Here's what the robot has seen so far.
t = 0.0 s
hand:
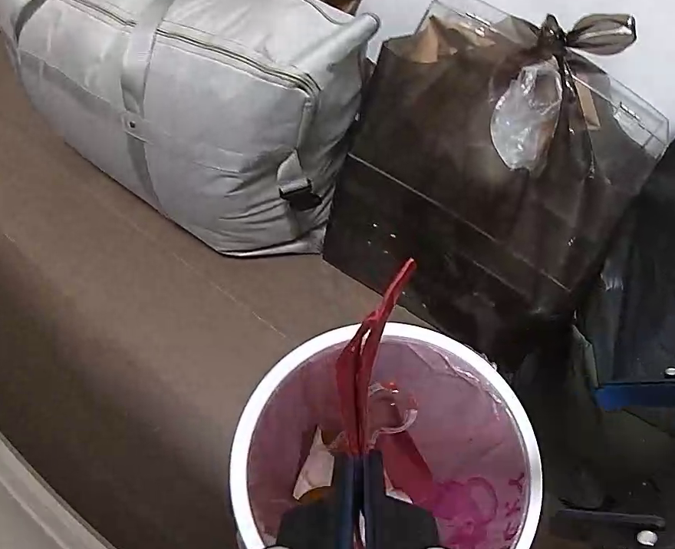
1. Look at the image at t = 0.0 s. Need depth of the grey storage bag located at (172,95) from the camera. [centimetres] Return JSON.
{"result_cm": 44.2}
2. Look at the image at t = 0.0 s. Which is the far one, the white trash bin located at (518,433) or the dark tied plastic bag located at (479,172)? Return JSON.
{"result": "dark tied plastic bag"}
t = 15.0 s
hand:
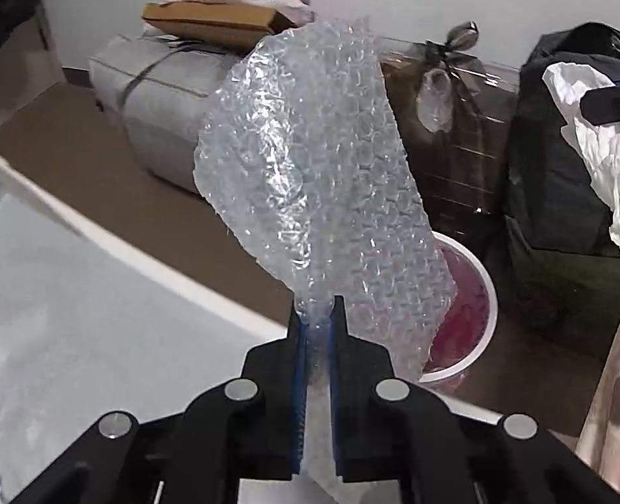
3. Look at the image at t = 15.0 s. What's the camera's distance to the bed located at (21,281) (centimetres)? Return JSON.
{"result_cm": 34.5}
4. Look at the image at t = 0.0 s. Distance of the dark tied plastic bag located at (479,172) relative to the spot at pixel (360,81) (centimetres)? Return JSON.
{"result_cm": 16.8}
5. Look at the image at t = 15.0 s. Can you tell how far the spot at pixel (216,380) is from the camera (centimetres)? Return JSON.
{"result_cm": 27.6}
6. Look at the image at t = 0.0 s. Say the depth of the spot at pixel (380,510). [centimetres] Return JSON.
{"result_cm": 8.6}
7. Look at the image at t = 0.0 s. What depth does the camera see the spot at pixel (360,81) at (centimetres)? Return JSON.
{"result_cm": 50.3}
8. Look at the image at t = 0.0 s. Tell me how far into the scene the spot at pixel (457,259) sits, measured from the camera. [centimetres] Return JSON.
{"result_cm": 59.2}
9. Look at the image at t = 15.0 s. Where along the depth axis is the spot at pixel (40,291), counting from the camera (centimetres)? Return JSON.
{"result_cm": 33.7}
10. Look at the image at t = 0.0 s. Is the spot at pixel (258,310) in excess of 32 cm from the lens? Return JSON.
{"result": true}
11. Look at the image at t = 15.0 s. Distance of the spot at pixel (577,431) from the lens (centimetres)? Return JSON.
{"result_cm": 65.0}
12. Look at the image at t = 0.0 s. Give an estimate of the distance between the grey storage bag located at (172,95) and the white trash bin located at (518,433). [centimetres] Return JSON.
{"result_cm": 46.5}
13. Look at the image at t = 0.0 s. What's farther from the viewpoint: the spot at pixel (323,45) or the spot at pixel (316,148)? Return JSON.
{"result": "spot at pixel (316,148)"}
